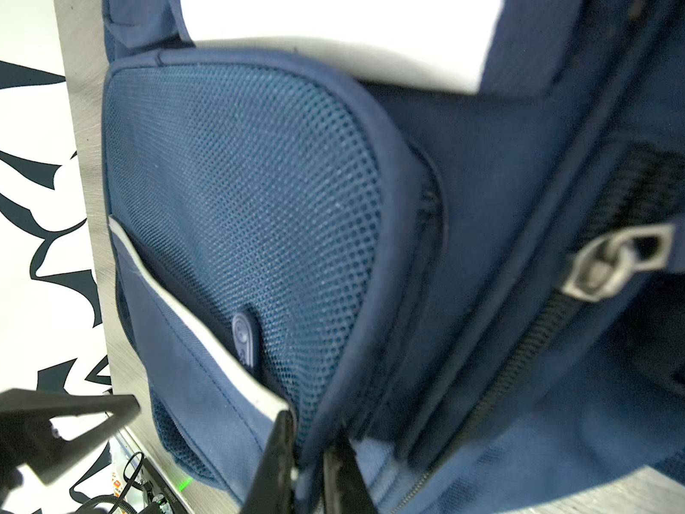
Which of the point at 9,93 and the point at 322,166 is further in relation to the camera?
the point at 9,93

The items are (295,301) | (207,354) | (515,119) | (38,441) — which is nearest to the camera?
(515,119)

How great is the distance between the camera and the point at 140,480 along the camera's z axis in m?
0.459

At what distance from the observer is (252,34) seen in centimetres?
7.9

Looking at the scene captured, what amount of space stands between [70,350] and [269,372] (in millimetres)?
693

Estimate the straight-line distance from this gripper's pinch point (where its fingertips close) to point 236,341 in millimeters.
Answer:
37

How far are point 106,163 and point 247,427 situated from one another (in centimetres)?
18.7

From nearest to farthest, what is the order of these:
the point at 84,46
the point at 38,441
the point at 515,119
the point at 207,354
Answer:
the point at 515,119
the point at 207,354
the point at 38,441
the point at 84,46

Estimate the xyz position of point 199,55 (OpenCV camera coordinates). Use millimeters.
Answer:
(-48, -62, 91)

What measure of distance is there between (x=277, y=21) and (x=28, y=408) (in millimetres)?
252

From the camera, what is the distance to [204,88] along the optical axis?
0.294 feet

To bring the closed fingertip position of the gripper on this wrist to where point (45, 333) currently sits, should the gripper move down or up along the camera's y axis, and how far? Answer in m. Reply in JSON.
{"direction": "down", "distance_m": 0.086}

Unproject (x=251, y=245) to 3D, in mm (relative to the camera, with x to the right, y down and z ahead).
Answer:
(-30, -4, 91)

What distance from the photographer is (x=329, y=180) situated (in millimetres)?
64

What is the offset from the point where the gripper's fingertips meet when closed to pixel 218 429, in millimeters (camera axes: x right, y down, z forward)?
(-47, 26, 37)

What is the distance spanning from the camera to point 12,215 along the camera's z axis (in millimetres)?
431

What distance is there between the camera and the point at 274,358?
0.310 feet

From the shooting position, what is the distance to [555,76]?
60 millimetres

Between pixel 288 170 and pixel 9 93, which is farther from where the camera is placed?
pixel 9 93

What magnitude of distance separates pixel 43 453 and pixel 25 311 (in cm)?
48.4

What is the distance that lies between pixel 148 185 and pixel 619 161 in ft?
0.577

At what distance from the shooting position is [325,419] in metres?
0.075

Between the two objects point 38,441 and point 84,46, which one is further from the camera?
point 84,46

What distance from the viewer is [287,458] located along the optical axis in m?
0.068

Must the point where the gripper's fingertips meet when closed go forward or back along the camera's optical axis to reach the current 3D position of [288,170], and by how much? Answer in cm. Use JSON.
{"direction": "back", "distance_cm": 2.1}

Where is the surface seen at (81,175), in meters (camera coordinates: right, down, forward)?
(-0.474, -0.139, 0.473)
